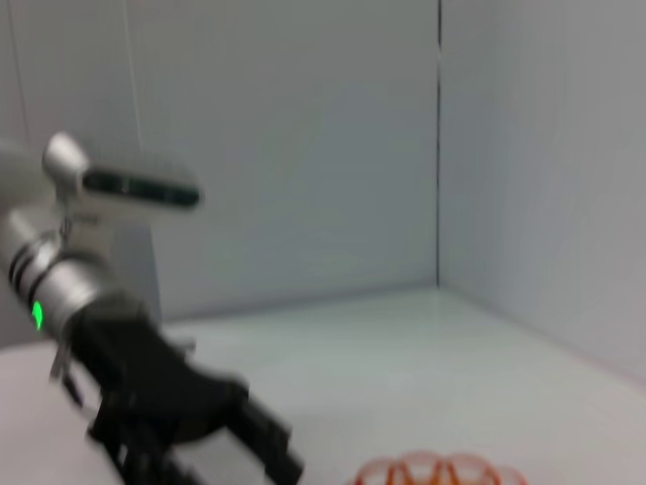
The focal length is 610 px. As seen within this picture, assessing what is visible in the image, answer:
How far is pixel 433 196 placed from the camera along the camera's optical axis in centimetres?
89.3

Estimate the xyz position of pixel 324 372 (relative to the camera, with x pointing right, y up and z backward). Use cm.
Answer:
(-0.5, -12.7, -60.3)

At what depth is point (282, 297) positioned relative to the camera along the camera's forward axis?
0.85 m

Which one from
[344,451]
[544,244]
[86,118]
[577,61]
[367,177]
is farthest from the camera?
[367,177]

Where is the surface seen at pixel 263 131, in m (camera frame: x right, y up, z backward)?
(-0.085, 0.146, -0.797)

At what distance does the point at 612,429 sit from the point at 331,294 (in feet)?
1.43

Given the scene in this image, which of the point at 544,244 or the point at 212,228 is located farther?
the point at 212,228

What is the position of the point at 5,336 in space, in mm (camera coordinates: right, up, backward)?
(-518, -149, -987)

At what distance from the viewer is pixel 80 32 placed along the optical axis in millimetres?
720

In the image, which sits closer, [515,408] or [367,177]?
[515,408]

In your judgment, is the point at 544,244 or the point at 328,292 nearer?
the point at 544,244

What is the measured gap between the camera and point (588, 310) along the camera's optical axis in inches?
24.47

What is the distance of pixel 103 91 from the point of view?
74.2 cm

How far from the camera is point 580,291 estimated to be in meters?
0.63

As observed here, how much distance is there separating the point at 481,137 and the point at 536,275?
0.606ft

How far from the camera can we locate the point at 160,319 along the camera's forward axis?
0.79m

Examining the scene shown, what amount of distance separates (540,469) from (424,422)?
99mm

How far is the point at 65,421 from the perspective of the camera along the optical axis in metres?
0.53

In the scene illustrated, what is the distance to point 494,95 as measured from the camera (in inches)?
28.50

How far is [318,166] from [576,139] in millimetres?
343

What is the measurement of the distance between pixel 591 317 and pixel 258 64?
48.9cm

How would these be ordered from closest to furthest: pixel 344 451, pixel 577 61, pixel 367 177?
1. pixel 344 451
2. pixel 577 61
3. pixel 367 177

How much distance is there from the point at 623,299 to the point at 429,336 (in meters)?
0.20
